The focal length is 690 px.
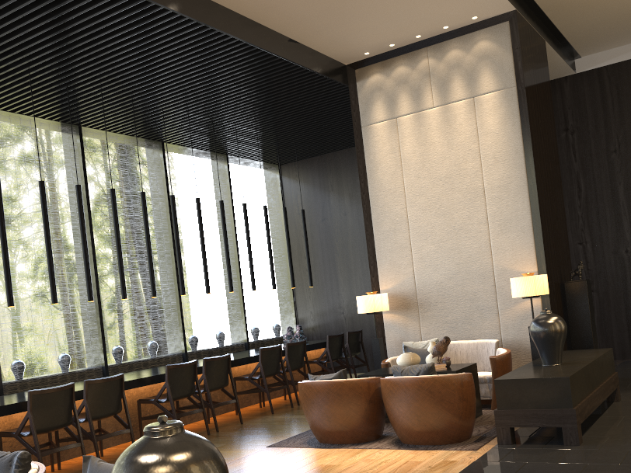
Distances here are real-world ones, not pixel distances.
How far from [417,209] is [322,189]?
4.42m

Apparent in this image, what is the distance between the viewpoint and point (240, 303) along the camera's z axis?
11433 mm

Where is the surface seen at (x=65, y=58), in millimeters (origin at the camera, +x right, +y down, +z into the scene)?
(-2436, -1724, 6906)

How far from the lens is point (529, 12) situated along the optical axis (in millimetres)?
8146

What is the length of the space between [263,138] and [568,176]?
15.1 feet

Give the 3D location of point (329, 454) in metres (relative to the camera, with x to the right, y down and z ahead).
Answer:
(0.11, 1.83, 5.65)

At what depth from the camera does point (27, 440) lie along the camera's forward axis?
6.41 m

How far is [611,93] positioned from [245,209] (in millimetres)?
5437

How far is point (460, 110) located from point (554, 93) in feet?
10.2

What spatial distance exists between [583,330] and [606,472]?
143 inches

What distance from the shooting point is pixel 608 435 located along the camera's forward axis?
521 centimetres

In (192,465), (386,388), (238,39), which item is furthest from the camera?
(238,39)

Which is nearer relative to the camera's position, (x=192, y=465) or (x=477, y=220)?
(x=192, y=465)

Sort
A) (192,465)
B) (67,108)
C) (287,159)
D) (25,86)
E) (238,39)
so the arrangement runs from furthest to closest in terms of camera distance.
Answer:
(287,159) > (67,108) > (25,86) > (238,39) > (192,465)

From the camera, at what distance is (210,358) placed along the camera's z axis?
7.56 m

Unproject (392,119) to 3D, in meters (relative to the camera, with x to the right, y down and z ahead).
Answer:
(0.93, -1.40, 8.41)

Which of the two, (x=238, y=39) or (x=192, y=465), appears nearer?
(x=192, y=465)

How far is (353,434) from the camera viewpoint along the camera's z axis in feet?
19.4

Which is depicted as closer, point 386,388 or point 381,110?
point 386,388

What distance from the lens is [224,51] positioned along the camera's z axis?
728 centimetres

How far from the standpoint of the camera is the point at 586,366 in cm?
557

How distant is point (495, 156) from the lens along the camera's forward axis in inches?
304

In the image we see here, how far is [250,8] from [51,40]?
73.7 inches
